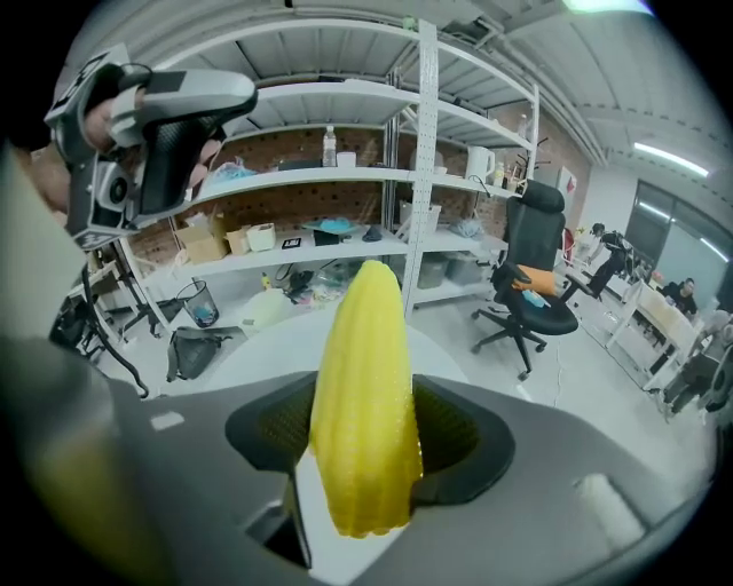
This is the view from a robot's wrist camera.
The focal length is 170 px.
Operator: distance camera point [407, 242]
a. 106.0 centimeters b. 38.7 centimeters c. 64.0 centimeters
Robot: a
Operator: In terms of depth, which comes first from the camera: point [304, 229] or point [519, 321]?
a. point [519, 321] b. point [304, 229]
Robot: a
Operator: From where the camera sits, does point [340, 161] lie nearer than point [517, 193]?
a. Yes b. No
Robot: a
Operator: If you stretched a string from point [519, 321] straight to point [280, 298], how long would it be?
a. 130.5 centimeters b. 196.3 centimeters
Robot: a
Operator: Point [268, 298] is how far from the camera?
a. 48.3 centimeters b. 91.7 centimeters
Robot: b
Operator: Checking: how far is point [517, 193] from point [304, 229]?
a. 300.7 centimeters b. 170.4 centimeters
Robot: b
